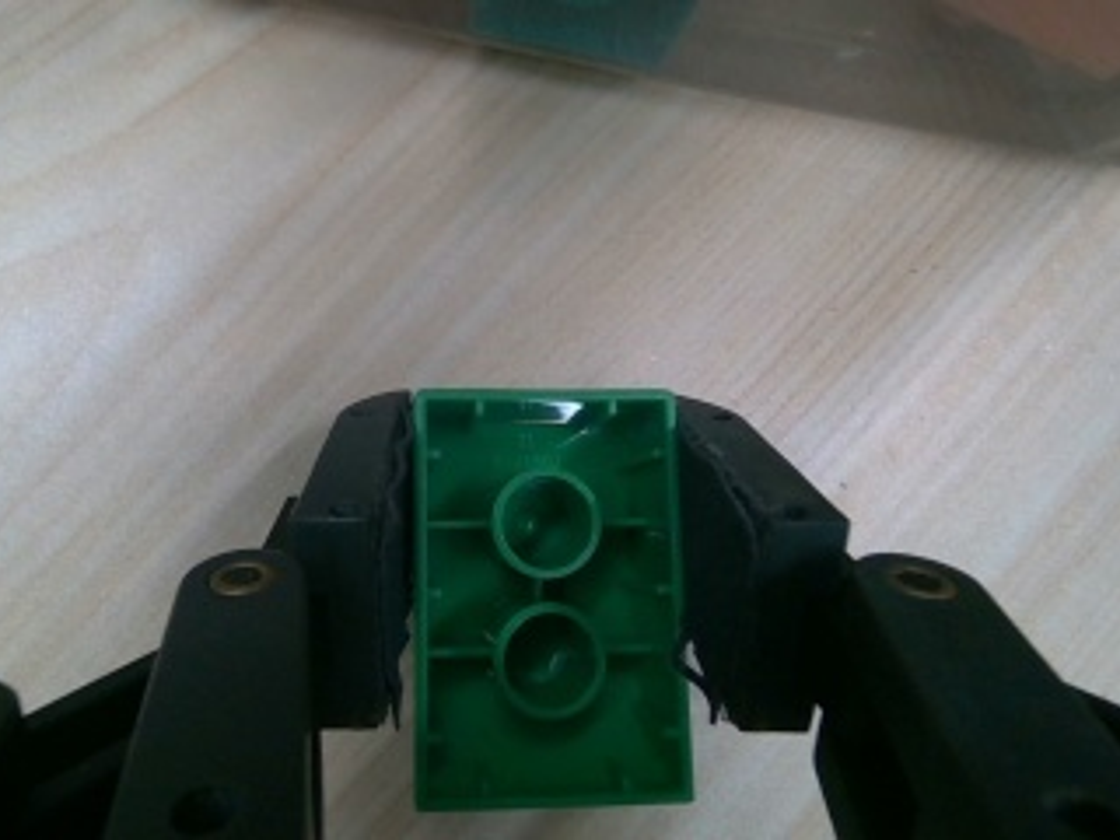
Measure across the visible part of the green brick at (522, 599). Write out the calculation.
True size: about 3.0 cm
Endpoints: (419, 601), (681, 598)
Apparent size = sqrt((681 - 419)^2 + (601 - 598)^2) = 262 px
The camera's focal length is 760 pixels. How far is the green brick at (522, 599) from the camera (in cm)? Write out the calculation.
Distance = focal length * true size / apparent size = 760 * 3.0 / 262 = 8.7 cm
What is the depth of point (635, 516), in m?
0.089
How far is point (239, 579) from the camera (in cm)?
7.1
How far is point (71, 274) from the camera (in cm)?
11.5
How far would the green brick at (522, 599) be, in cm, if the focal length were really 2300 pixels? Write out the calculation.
Distance = focal length * true size / apparent size = 2300 * 3.0 / 262 = 26.3 cm
